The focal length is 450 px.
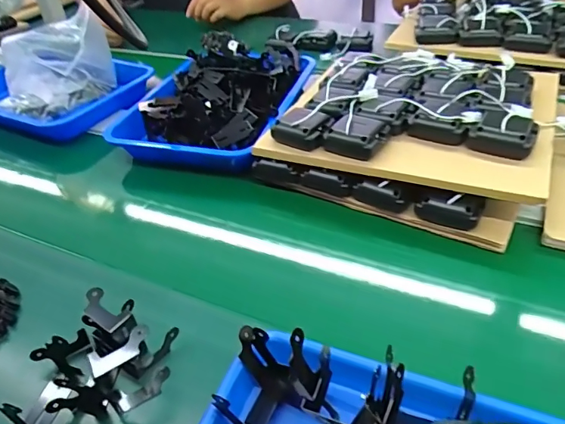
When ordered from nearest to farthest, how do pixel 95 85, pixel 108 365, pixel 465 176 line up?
pixel 108 365 < pixel 465 176 < pixel 95 85

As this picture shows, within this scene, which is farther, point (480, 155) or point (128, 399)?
point (480, 155)

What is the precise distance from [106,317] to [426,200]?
364 mm

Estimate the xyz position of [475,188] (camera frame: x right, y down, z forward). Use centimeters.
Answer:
(21.6, -2.7, 50.9)

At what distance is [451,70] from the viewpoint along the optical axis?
2.180ft

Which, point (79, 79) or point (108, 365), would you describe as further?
point (79, 79)

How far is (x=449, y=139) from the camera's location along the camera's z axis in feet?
1.831

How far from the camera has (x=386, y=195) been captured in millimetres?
548

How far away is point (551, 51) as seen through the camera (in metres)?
0.744

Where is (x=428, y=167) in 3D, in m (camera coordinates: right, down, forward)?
(0.175, -0.053, 0.544)

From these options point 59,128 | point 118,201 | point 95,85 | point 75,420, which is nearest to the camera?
point 75,420

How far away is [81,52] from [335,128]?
1.593ft

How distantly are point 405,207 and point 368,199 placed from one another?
0.045 metres

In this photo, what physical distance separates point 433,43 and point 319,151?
0.386 metres

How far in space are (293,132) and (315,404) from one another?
0.341 meters

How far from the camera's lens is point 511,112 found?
21.87 inches

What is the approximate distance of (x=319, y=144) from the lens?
1.931 feet

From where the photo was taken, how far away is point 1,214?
2.504ft

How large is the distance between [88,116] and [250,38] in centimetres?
52.1

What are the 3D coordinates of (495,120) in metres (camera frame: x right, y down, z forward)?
(0.254, -0.109, 0.545)

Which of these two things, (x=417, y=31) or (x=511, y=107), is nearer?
(x=511, y=107)

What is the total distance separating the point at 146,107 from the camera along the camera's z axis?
74.5 centimetres

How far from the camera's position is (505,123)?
20.92 inches
